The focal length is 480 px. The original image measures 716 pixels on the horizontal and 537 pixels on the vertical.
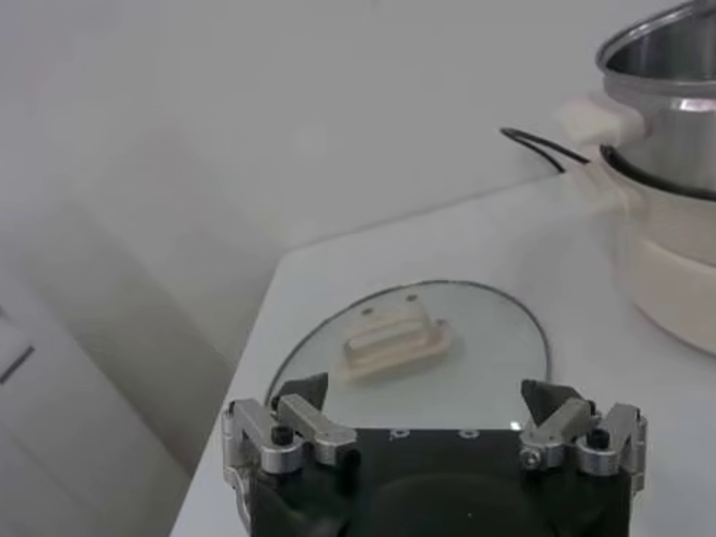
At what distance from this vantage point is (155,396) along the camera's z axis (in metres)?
0.98

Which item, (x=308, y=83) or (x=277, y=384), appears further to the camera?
(x=308, y=83)

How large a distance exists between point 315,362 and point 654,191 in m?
0.35

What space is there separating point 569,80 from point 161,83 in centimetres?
54.8

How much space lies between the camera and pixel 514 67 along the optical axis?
0.62 metres

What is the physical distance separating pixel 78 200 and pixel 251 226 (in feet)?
0.85

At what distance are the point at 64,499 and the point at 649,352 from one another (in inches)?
29.40

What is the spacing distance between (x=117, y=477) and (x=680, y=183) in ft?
2.77

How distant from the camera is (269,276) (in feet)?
2.67

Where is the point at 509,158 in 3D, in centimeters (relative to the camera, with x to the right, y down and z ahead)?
(22.3, -16.1, 68.5)

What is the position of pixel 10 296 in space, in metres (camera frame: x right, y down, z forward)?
(-0.456, 0.038, 0.671)

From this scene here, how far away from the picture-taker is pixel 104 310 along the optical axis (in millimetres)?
869

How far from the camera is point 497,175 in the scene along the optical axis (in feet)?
2.30

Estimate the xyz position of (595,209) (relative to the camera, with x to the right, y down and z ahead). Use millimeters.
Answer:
(186, -46, 360)

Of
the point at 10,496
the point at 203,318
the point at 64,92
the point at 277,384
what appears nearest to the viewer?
the point at 277,384

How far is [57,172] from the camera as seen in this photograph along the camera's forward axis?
737mm

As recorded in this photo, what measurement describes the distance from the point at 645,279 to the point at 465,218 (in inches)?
12.66

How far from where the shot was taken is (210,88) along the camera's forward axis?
66.3cm

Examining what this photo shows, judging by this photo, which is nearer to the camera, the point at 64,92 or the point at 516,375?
the point at 516,375

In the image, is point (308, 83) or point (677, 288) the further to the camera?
point (308, 83)

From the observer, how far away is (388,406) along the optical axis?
429 mm

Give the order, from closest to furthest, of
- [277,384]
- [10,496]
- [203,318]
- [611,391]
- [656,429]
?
[656,429]
[611,391]
[277,384]
[10,496]
[203,318]

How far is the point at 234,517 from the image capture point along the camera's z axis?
397 mm
